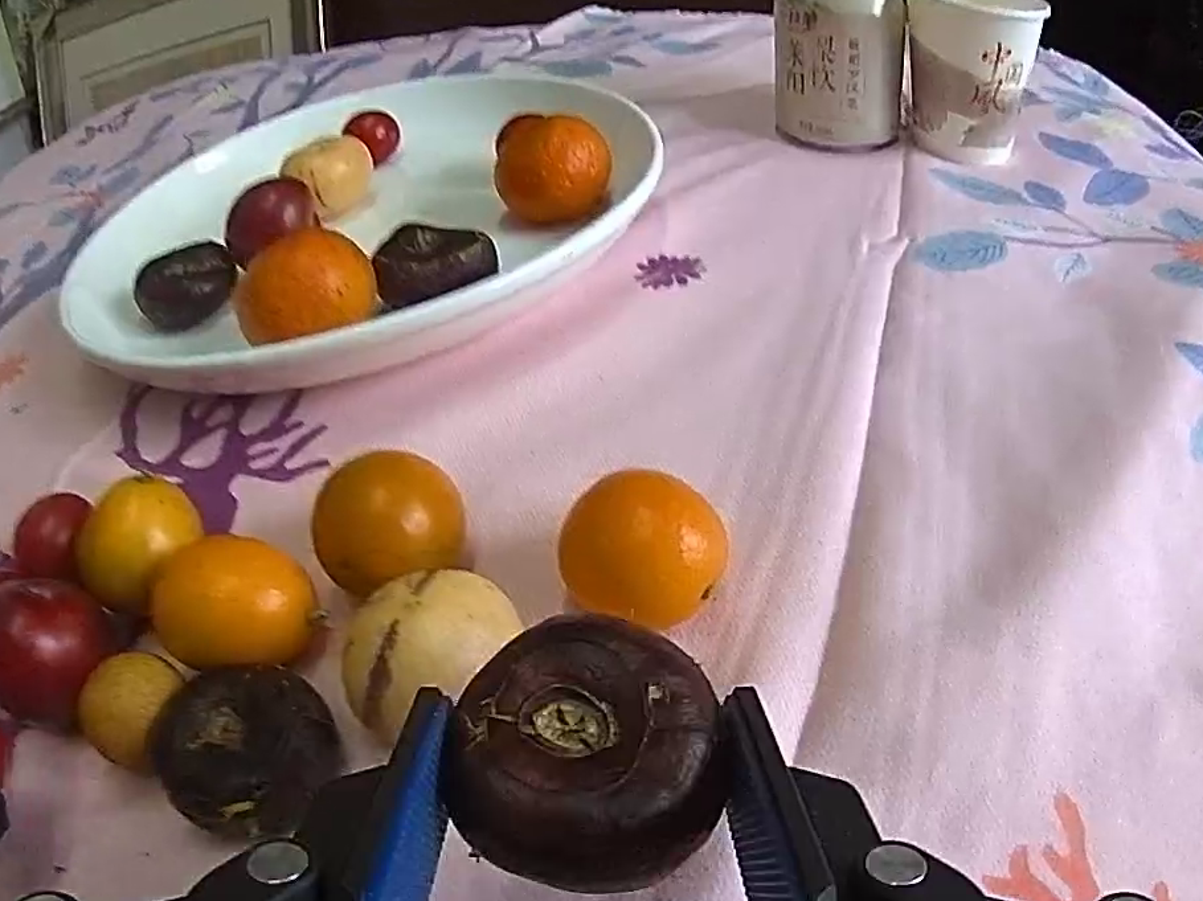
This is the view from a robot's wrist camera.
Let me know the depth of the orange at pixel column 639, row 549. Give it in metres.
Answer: 0.17 m.
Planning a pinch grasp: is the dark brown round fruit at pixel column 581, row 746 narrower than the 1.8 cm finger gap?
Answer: No.
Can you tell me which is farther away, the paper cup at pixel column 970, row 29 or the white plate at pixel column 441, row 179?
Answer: The white plate.
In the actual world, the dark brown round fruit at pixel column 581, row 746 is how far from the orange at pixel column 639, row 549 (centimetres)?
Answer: 7 cm.
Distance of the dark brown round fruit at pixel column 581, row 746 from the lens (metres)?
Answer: 0.11 m.
